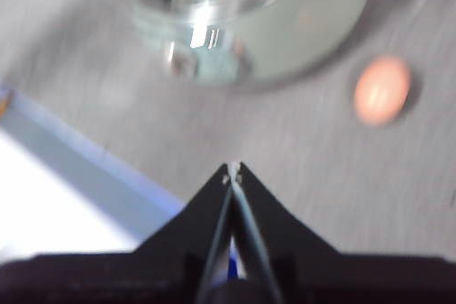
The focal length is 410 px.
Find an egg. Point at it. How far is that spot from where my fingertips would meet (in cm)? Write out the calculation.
Where the fingertips would meet: pixel (232, 173), depth ≈ 13.4 cm
Egg: pixel (382, 89), depth ≈ 34.8 cm
Forward = object depth − fingertip depth = 34.8 − 13.4 = 21.4 cm
Right of the fingertips ≈ 12.8 cm
Down from the fingertips ≈ -3.1 cm
Straight-line distance = √(forward² + right² + down²) = √(21.4² + 12.8² + (-3.1)²) = 25.1 cm
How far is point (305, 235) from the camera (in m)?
0.09
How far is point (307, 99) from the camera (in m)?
0.41
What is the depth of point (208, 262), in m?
0.08
